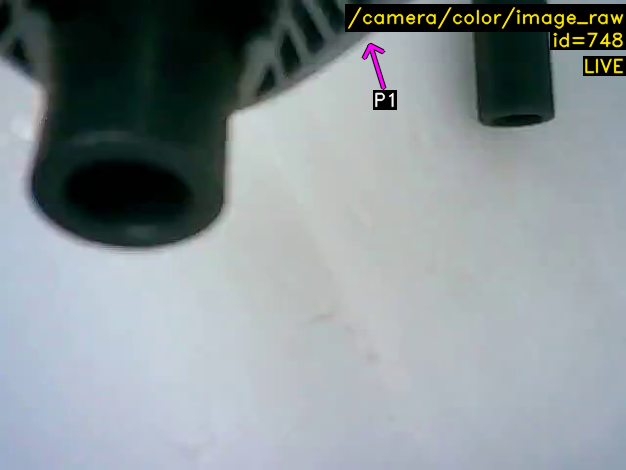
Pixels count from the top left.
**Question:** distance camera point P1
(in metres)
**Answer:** 0.254

